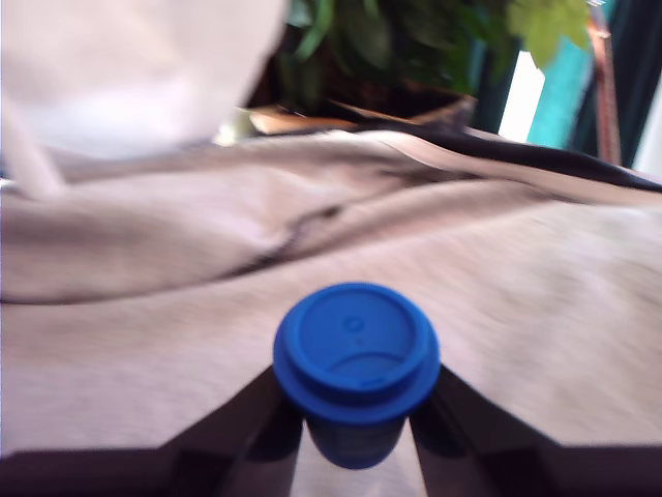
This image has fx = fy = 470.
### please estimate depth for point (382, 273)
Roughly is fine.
roughly 27 centimetres

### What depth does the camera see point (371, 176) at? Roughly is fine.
roughly 33 centimetres

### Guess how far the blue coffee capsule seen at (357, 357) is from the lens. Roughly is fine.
roughly 9 centimetres

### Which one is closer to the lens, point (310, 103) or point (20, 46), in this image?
point (20, 46)

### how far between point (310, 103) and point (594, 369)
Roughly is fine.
roughly 34 centimetres

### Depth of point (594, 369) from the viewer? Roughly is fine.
roughly 22 centimetres

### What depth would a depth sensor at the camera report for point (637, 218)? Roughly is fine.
roughly 27 centimetres

